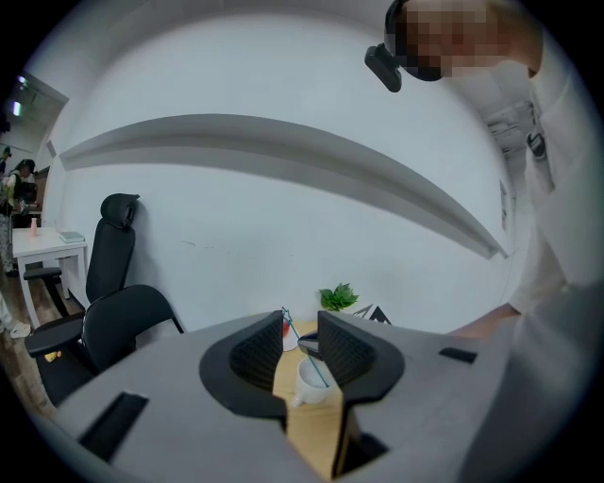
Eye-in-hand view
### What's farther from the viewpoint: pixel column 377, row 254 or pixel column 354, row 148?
I'd go with pixel column 377, row 254.

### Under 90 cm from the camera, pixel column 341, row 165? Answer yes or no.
yes

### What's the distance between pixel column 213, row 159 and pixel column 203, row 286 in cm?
Best guess: 58.0 cm.

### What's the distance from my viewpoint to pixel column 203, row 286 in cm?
Somewhere near 56.3 cm.

